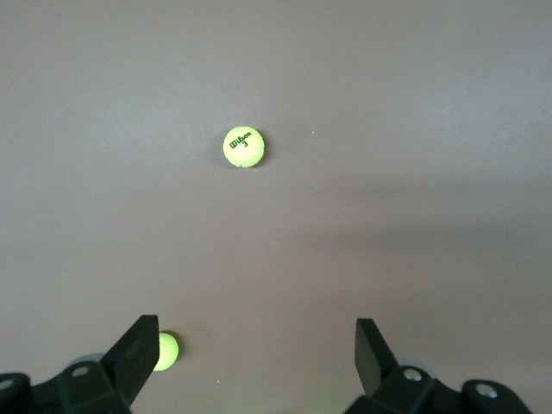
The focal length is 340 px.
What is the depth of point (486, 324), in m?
0.649
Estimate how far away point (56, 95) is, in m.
0.587
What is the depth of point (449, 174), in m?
0.601
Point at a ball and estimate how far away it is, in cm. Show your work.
Position in the image: (244, 144)
Opposite edges: (222, 146), (264, 146)
Size in the image = 264 - 222 = 42 px
Actual size ≈ 6.8 cm
Distance from the camera = focal length * actual size / size in the image = 340 * 6.8 / 42 = 55.0 cm
